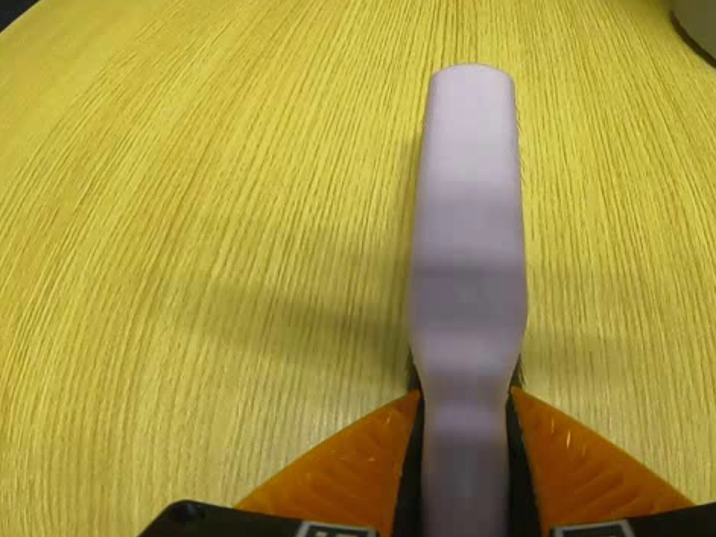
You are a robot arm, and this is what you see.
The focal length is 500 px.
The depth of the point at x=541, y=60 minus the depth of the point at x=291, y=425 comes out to 0.08 m.
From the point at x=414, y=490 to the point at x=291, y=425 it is 0.06 m.
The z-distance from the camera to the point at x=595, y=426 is 0.15 m.
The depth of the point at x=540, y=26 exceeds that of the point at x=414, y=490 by 0.16 m.
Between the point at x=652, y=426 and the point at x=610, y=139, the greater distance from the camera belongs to the point at x=610, y=139.
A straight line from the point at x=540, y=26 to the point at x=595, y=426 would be 0.27 m long.
